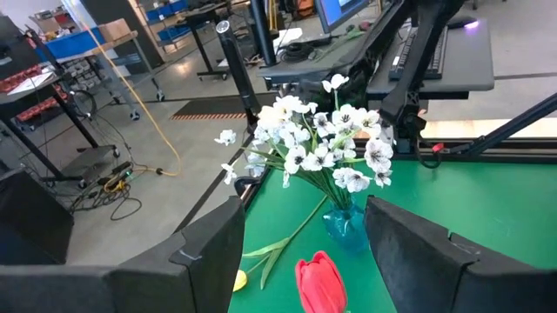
Operator: Vertically, in the gripper's view, how far is the red bud @ (321, 283) from the jaws' center line?
Robot: 3.4 in down.
Operator: How deep is the red bud @ (321, 283) relative to the fingertips, in the gripper's pointing direction?
Robot: 2.0 in.
Operator: lateral offset of the red bud @ (321, 283) from the gripper fingers?
Robot: 0.7 in right.
